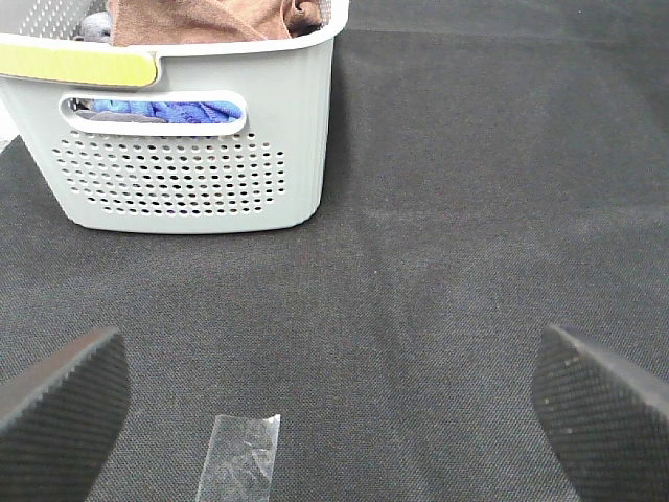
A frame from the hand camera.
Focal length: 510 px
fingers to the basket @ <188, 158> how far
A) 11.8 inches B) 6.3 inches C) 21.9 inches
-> A
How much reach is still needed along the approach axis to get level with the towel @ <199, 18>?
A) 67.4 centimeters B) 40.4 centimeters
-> B
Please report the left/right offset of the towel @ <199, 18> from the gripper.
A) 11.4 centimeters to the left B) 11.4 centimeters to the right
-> A
